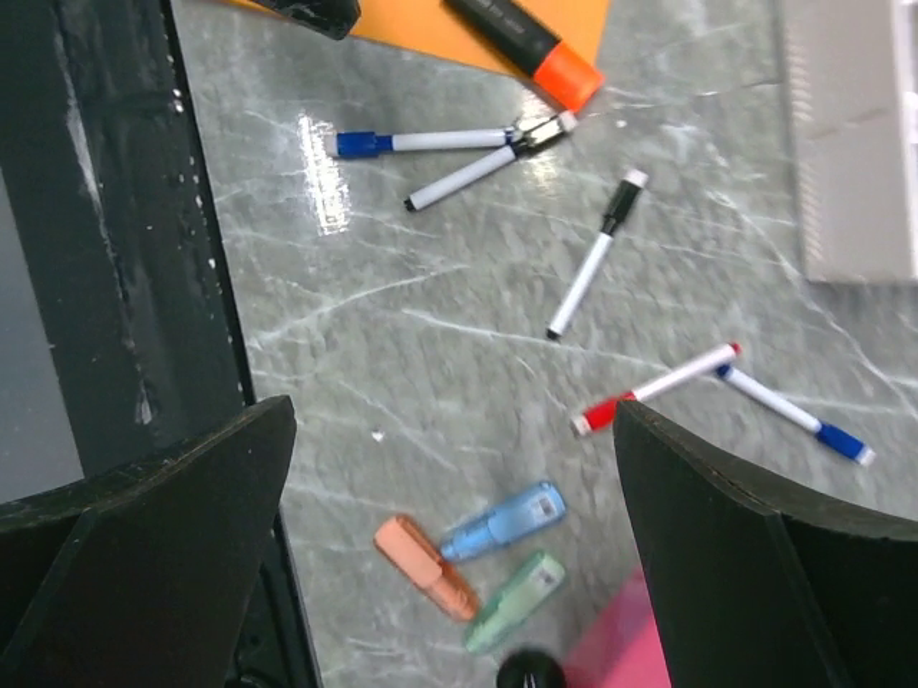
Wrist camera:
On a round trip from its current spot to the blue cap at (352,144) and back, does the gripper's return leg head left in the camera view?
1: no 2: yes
1
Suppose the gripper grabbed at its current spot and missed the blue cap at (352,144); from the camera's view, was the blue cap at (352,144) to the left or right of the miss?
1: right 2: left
2
